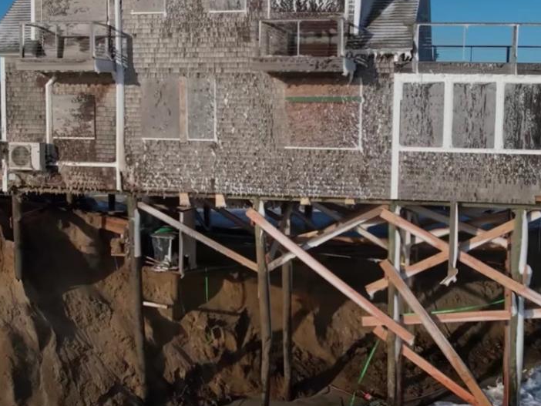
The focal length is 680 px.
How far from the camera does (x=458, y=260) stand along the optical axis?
14.3 meters

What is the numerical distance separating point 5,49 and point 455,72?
9.54 meters

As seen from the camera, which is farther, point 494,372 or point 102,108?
point 494,372

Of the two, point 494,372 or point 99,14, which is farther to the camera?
point 494,372

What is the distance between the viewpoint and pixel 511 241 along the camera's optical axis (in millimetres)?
13918

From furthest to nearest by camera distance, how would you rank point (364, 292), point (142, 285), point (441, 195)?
1. point (364, 292)
2. point (142, 285)
3. point (441, 195)

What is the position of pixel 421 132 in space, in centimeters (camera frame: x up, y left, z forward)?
(142, -302, 1363)

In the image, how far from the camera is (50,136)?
15.5 meters

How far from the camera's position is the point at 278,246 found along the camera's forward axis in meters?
16.5

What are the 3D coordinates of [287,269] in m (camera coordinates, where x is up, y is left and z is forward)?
(-1.70, -0.45, 17.54)

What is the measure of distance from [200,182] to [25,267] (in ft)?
16.6

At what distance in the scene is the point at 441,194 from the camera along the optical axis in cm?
1358

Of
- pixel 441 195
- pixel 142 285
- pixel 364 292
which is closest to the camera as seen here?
pixel 441 195

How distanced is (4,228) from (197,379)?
5.91 m

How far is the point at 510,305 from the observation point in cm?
1376

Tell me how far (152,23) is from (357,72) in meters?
4.50

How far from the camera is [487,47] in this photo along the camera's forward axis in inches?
536

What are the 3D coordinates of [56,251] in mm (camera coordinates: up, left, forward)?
(-1196, 5252, 17023)

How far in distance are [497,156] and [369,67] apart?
3.10 meters

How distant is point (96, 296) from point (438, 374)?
8546mm

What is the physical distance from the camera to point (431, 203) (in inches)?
539

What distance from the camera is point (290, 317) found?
17833mm

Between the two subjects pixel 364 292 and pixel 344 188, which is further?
pixel 364 292
